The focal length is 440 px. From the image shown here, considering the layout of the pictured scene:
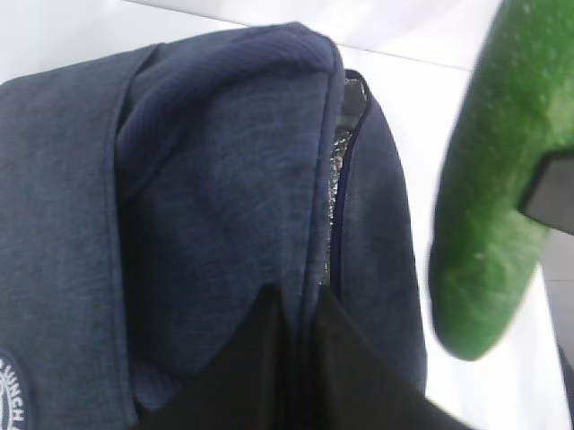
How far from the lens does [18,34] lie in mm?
233

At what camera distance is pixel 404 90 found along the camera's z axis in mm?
436

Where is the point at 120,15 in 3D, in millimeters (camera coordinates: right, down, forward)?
(-101, -111, 268)

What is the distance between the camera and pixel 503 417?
476 mm

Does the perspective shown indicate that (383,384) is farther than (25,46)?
No

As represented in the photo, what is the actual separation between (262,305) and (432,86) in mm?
426

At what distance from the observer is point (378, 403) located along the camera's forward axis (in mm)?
66

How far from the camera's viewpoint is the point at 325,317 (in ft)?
0.30

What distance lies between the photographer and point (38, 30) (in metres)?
0.24

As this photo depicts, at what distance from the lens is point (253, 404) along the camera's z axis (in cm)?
6.6

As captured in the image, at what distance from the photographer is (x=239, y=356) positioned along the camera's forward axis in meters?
0.08

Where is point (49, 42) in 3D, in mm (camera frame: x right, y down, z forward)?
(-130, -85, 241)

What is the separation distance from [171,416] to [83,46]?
245 millimetres

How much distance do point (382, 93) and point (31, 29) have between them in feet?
0.94

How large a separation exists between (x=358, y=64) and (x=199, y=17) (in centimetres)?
15.9

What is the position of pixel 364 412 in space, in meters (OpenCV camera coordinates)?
(0.011, 0.031, 0.065)

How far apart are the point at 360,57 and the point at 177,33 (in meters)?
0.18

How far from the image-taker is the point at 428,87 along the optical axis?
1.511 ft
